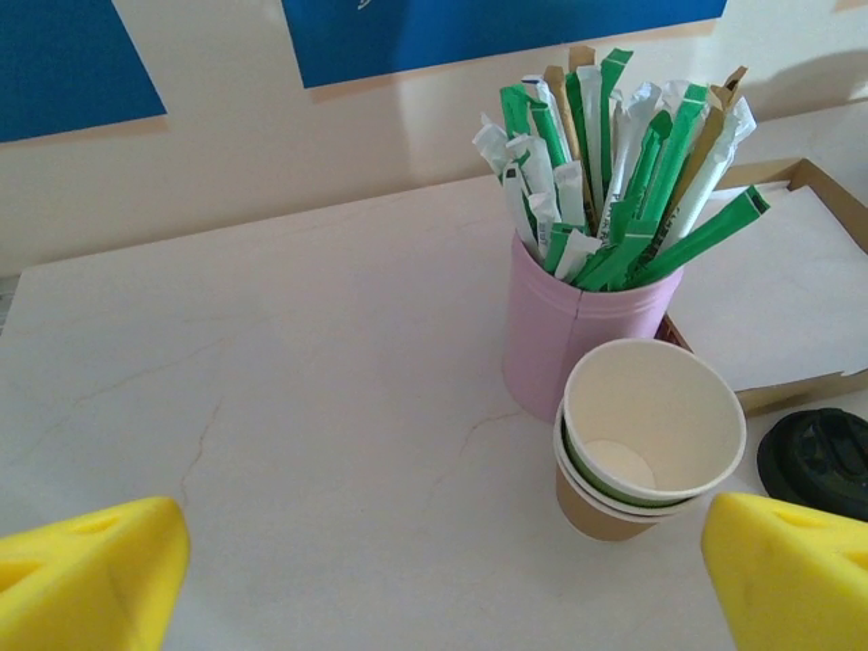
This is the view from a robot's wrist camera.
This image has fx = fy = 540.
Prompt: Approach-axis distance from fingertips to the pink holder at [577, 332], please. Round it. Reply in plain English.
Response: It's 0.21 m.

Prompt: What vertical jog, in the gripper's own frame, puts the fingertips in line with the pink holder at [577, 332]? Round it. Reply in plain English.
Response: Go 0.07 m down.

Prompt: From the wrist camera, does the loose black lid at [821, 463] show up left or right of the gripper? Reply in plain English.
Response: That's right.

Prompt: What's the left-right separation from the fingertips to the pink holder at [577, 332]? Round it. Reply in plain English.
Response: Close to 0.08 m right.

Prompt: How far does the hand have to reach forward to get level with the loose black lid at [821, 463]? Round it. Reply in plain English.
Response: Looks like 0.20 m.

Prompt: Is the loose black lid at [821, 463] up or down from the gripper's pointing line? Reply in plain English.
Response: It's down in the gripper's frame.

